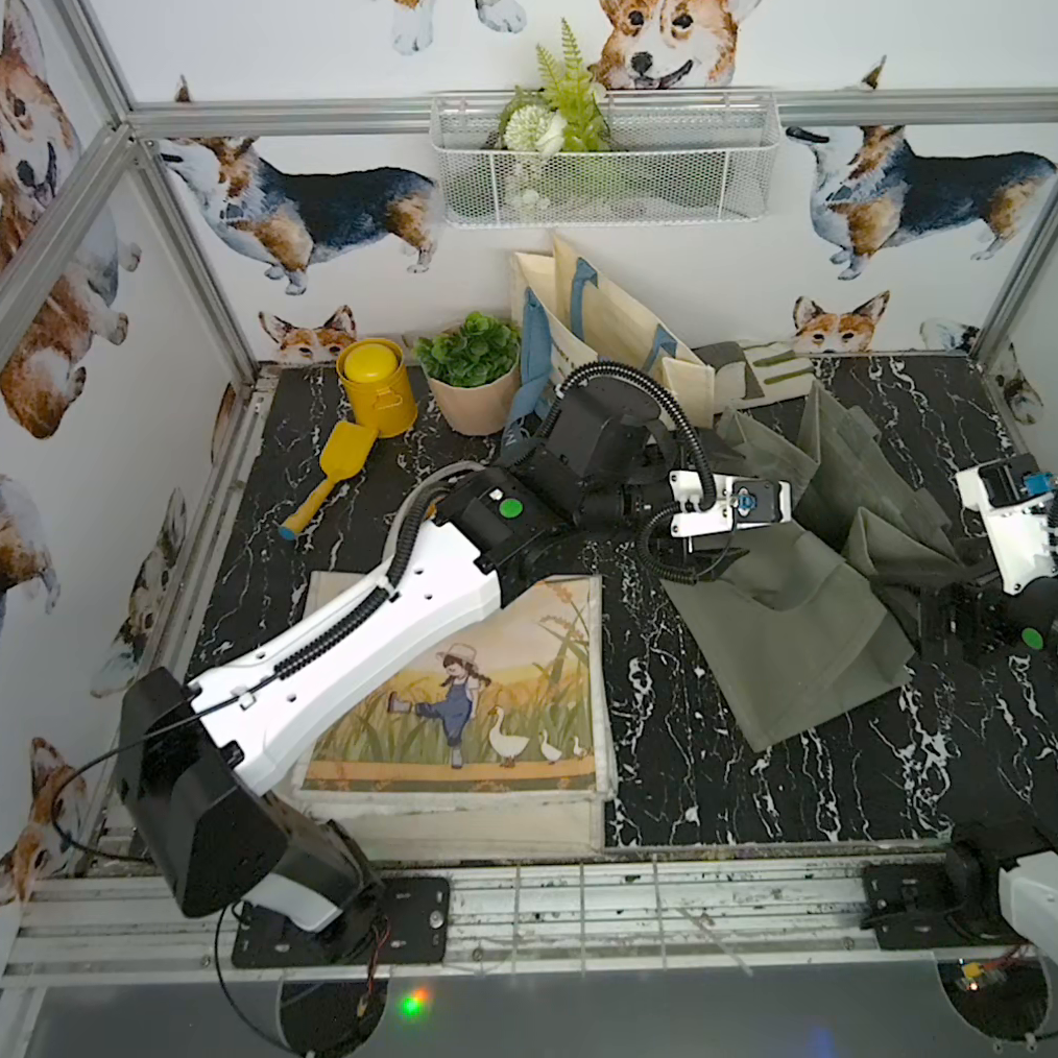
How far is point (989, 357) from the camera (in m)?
1.259
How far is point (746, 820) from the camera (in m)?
0.814
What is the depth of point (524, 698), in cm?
86.0
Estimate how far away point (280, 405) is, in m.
1.201
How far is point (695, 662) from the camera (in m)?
0.925
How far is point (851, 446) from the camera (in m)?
0.803
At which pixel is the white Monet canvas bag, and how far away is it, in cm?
(571, 819), 79.8 cm
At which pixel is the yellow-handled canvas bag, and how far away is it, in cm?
(518, 711), 85.0 cm
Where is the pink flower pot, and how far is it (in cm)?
(461, 407), 107.7 cm
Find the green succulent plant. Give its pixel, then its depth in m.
(481, 350), 1.050 m
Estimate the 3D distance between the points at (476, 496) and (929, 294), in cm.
94.1
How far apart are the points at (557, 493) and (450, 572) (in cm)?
9.9
